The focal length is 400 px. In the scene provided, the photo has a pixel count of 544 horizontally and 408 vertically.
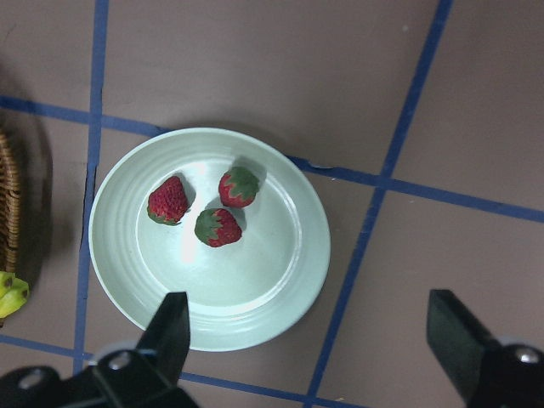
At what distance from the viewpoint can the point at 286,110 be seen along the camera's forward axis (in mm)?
310

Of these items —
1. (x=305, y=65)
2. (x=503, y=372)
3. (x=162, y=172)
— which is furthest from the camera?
(x=162, y=172)

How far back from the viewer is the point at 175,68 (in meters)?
0.302

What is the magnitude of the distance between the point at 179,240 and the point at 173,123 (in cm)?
9.9

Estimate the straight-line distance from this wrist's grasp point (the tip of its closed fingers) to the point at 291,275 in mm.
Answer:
190

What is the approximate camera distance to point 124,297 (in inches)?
13.66

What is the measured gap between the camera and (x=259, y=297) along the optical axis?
0.358m

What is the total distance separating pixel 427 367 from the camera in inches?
15.19

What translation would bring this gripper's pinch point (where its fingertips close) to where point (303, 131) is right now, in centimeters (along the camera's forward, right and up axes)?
(15.6, 0.8, 9.5)

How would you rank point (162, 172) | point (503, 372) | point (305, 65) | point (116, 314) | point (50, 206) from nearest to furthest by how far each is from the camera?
1. point (503, 372)
2. point (305, 65)
3. point (162, 172)
4. point (50, 206)
5. point (116, 314)

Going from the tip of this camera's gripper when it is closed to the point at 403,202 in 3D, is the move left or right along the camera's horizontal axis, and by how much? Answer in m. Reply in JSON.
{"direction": "right", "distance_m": 0.092}

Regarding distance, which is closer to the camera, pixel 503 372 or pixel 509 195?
pixel 503 372

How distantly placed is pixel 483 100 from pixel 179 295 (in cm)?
27.4

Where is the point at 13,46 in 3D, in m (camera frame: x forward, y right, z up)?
(0.302, -0.204, 0.120)

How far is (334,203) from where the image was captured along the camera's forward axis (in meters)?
0.334

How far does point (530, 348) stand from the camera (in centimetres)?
10.0

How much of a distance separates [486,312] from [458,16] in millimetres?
255

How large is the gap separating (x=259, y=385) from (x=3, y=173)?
0.986 ft

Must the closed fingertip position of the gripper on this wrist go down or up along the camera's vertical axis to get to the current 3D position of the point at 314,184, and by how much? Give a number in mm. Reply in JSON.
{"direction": "up", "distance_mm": 54}

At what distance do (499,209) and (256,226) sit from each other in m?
0.203

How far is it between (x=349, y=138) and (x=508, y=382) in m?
0.245

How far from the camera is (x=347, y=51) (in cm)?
29.4

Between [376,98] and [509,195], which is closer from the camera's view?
[376,98]

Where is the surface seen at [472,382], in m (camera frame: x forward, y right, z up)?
(0.109, 0.053, -0.049)

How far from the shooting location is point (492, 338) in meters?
0.109

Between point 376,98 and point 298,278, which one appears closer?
point 376,98

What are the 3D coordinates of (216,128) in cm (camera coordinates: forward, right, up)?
(31.7, -5.0, 5.9)
